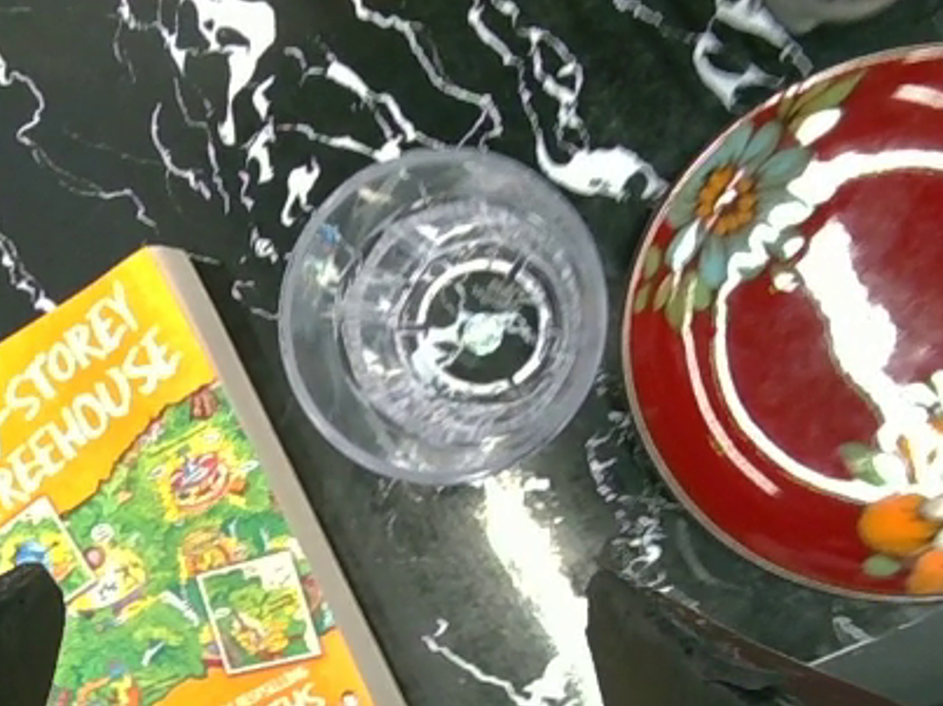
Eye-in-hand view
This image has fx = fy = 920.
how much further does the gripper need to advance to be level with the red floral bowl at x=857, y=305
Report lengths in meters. 0.133
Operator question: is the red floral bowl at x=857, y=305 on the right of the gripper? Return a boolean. true
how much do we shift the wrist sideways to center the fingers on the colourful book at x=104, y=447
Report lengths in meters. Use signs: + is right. -0.085
